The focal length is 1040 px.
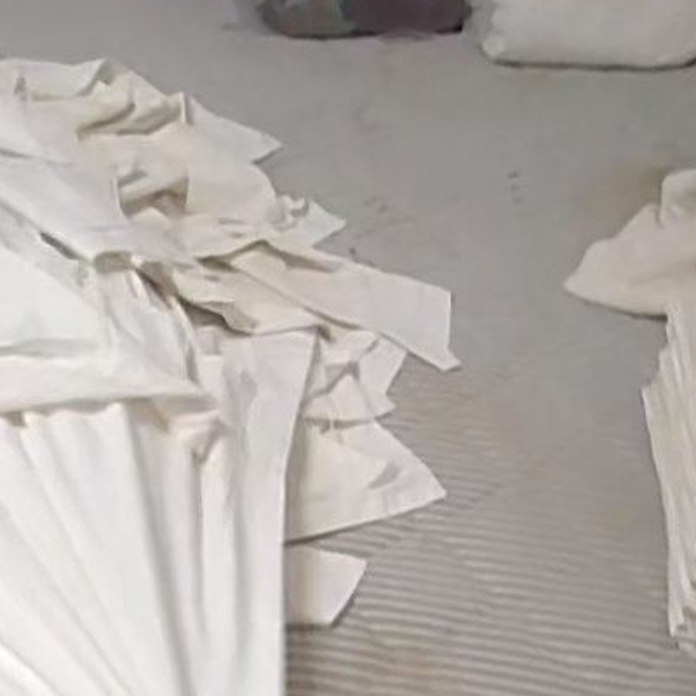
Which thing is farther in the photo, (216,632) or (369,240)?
(369,240)

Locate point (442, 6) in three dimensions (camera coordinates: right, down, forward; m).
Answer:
(0.145, -0.518, 1.586)

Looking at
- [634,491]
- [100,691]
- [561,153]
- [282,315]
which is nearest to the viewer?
[100,691]

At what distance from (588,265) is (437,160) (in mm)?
303

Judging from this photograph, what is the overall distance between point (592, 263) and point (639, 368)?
190 millimetres

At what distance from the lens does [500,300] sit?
112.3cm

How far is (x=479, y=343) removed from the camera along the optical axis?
105.7 centimetres

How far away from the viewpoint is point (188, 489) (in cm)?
74.4

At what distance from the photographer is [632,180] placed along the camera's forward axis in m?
1.318

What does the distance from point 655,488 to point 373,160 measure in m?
0.637

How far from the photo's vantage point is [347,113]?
1469mm

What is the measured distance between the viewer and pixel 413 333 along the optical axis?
1.056m

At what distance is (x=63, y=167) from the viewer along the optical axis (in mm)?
1044

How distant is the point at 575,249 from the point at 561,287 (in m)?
0.080

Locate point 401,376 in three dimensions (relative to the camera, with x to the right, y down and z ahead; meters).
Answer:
(0.052, 0.028, 1.011)

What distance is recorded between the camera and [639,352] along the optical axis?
1.018 meters

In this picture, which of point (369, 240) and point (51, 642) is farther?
point (369, 240)

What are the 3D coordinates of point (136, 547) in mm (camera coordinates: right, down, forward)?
(-129, 122, 647)

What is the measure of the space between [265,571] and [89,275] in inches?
12.89

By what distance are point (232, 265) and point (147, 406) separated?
368 millimetres

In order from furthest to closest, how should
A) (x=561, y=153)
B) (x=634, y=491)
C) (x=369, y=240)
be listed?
(x=561, y=153) > (x=369, y=240) > (x=634, y=491)

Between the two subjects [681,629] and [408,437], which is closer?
[681,629]

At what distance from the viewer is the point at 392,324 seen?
1059 millimetres
